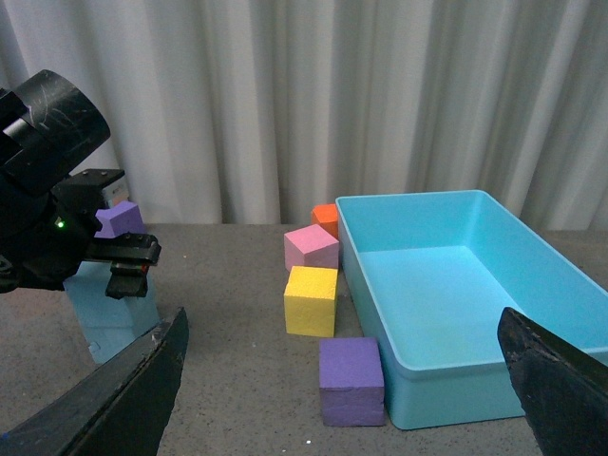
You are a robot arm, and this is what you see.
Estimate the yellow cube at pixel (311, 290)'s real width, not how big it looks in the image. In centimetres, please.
~5.9 centimetres
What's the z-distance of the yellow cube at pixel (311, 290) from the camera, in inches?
~17.4 inches
